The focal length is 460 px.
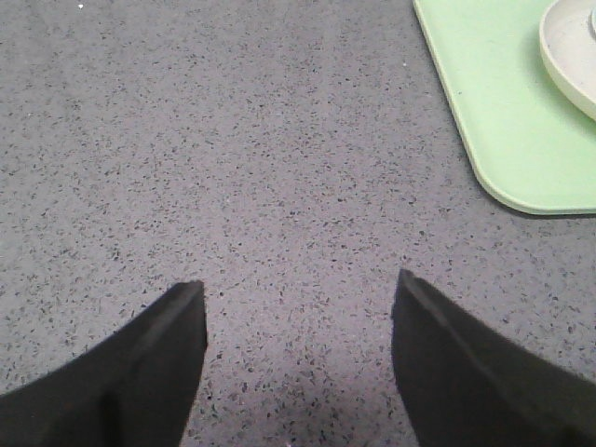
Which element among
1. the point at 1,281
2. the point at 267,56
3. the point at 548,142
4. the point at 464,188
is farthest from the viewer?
the point at 267,56

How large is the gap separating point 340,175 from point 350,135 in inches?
1.50

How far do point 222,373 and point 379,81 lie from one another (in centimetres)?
24.5

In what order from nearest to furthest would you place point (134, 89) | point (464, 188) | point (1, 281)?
point (1, 281)
point (464, 188)
point (134, 89)

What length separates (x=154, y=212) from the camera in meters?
0.279

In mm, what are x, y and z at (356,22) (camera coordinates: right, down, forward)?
(51, -159, 405)

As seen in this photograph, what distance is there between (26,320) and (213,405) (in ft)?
0.357

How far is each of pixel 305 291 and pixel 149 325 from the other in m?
0.165

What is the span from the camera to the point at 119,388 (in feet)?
0.236

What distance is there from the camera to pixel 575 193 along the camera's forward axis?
29.4cm

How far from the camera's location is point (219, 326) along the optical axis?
237 millimetres

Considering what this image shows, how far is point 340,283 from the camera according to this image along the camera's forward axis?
0.253 m

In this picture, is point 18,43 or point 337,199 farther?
point 18,43

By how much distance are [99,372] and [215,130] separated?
261 millimetres

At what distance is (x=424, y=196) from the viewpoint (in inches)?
11.49

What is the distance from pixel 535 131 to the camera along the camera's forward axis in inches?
12.85

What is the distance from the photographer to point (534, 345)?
23.6cm

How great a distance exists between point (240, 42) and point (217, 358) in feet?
0.865

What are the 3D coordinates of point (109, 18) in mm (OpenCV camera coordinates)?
(-164, -160, 399)

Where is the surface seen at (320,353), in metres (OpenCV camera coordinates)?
(0.011, 0.076, 0.230)

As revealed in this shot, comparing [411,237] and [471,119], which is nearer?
[411,237]

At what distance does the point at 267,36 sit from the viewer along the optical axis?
39.0cm

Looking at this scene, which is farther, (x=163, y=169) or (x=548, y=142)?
(x=548, y=142)
